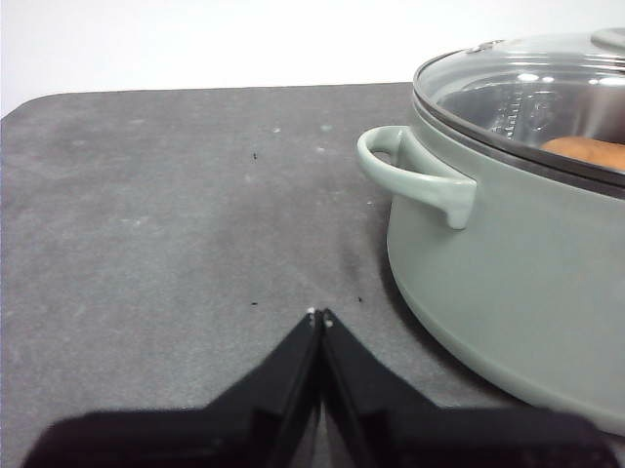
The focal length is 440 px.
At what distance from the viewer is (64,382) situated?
0.252 metres

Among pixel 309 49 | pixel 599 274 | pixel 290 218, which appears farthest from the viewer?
pixel 309 49

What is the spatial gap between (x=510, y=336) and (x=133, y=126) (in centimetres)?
55.2

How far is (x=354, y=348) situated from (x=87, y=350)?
229mm

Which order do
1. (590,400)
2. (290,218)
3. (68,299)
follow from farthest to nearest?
(290,218) → (68,299) → (590,400)

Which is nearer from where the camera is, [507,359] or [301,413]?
[301,413]

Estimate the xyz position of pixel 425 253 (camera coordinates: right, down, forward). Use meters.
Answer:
(0.056, 0.010, 0.237)

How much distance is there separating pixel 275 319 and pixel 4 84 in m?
0.711

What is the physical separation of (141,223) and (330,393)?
0.332 metres

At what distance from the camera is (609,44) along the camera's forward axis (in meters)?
0.305

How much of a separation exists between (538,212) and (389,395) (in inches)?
4.85

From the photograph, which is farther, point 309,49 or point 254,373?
point 309,49

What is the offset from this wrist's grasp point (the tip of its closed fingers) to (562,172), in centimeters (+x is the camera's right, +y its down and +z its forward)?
(9.0, -5.0, 3.2)

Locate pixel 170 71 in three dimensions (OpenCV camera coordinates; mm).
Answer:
(-247, -270, 734)

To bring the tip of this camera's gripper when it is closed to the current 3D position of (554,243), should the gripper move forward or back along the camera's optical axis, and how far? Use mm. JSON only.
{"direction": "forward", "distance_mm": 42}

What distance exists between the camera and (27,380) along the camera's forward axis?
9.97 inches

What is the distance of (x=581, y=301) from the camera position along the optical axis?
177 mm

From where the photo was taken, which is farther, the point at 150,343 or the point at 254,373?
the point at 150,343

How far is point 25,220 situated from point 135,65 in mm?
423

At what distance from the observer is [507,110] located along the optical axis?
0.315 m

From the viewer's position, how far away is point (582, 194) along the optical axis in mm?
161

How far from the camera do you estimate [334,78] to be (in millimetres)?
762

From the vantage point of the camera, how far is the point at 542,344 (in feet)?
0.642

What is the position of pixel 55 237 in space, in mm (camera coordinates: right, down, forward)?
(-221, 2, 373)

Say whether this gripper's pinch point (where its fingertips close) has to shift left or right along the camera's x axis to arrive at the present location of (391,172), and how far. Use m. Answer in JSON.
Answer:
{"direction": "right", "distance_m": 0.032}

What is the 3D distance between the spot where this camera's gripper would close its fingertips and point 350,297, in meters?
0.178

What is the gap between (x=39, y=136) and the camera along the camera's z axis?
565mm
